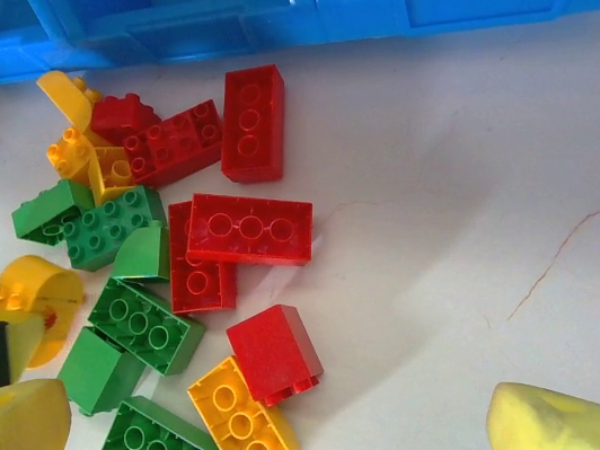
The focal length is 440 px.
- To get the green studded plastic brick at (41, 217) sliding toward the small green plastic brick at (151, 441), which side of it do I hit, left or right, camera view?
- Left.
- If I poke the left side of the green studded plastic brick at (41, 217), as seen in the image, does it move closer to the small green plastic brick at (151, 441)?
- Yes.
